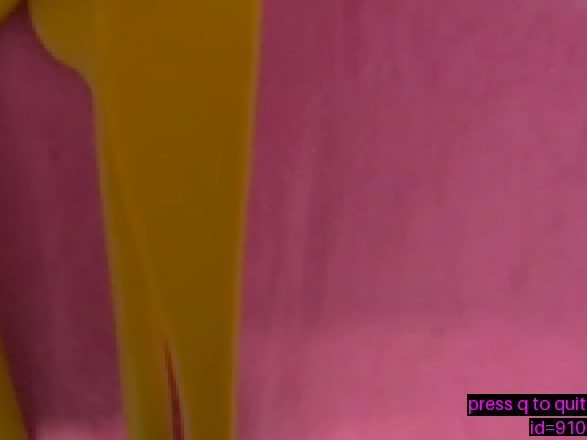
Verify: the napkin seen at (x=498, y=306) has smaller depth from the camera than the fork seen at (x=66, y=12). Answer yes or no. no
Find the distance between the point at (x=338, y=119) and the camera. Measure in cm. Somewhere near 8.3 cm.
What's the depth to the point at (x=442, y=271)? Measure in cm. That's 9.9 cm.
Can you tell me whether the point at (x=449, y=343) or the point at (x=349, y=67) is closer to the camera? The point at (x=349, y=67), I think.
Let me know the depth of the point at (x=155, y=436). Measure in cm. Depth: 9.2 cm.
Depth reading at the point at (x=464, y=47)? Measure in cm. Depth: 8.2 cm.
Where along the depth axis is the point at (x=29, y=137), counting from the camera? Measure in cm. It's 7.3 cm away.
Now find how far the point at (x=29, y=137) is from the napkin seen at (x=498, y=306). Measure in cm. Approximately 8.6 cm.
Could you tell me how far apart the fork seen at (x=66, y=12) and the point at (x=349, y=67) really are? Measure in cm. ~4.0 cm
